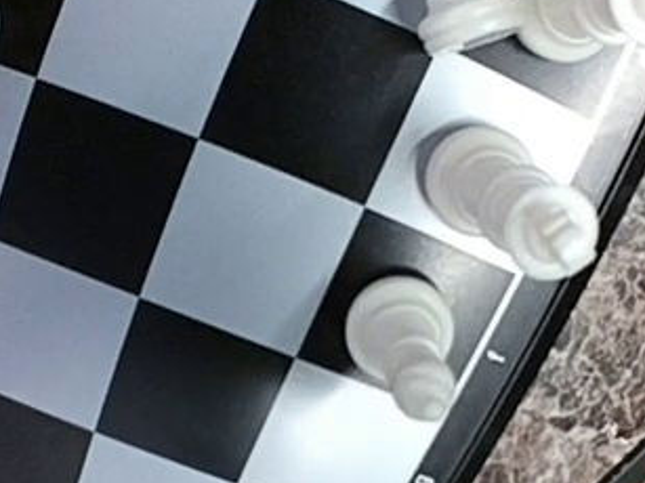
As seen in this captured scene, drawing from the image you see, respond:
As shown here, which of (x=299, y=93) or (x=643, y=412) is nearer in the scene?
(x=299, y=93)

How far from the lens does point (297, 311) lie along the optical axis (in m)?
0.133

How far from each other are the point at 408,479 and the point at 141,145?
85 millimetres

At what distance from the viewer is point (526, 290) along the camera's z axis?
0.439 feet

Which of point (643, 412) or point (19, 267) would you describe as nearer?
point (19, 267)

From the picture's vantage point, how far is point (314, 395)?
0.137 m

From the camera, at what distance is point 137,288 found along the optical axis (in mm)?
131

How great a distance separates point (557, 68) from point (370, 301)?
0.054m

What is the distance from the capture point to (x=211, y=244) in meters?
0.129

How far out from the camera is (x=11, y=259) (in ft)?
0.420

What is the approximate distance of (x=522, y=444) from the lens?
0.530ft

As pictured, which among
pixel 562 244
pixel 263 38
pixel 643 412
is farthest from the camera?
pixel 643 412

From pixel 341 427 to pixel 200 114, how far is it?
66mm

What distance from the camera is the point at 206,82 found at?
122 mm

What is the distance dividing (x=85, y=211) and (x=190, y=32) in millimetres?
37

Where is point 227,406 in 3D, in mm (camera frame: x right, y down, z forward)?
(-19, 32, 138)

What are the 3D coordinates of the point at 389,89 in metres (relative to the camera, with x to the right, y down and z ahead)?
(0.012, -0.026, 0.123)

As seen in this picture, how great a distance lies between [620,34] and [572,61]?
0.080ft

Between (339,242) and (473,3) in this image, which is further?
(339,242)

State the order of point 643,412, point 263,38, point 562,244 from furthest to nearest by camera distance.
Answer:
1. point 643,412
2. point 263,38
3. point 562,244

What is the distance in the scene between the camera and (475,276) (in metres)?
0.132

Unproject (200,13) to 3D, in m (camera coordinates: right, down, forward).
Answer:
(-0.021, -0.039, 0.118)

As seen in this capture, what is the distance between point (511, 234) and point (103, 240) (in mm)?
74
